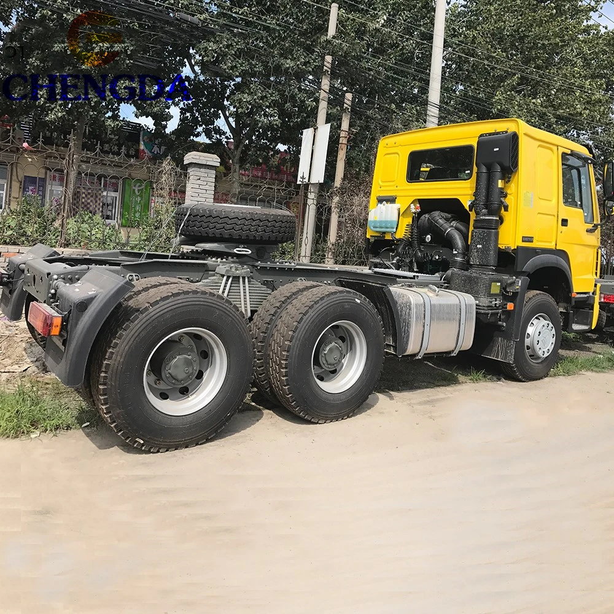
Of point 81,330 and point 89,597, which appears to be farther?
point 81,330

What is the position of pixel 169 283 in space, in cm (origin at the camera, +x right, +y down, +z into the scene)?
(-96, -16, 404)

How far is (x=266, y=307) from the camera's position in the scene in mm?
4688

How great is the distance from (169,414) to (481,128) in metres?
4.69

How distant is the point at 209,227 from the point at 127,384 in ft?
5.67

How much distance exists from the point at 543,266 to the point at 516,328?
0.78m

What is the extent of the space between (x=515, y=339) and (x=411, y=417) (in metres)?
2.08

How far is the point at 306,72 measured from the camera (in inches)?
645

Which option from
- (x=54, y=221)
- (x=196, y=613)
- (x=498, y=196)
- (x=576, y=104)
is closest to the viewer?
(x=196, y=613)

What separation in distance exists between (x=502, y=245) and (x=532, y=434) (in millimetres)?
2285

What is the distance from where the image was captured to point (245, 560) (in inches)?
106

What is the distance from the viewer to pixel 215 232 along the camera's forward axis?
16.1ft

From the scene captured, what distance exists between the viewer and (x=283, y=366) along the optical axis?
4430 millimetres

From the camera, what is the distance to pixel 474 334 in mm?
6852

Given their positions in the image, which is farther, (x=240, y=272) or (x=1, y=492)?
(x=240, y=272)

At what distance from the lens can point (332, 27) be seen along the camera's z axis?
14109 millimetres

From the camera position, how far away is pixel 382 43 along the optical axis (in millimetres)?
17766

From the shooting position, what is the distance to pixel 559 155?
260 inches

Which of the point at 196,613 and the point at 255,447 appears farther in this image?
the point at 255,447

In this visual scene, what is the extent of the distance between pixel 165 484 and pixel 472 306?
3793mm

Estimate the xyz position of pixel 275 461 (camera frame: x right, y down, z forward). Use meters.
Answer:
(-0.21, 1.03, 3.87)

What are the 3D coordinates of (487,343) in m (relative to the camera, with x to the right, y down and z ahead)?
(2.07, 0.42, 6.66)

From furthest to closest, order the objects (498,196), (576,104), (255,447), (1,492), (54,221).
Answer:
(576,104), (54,221), (498,196), (255,447), (1,492)
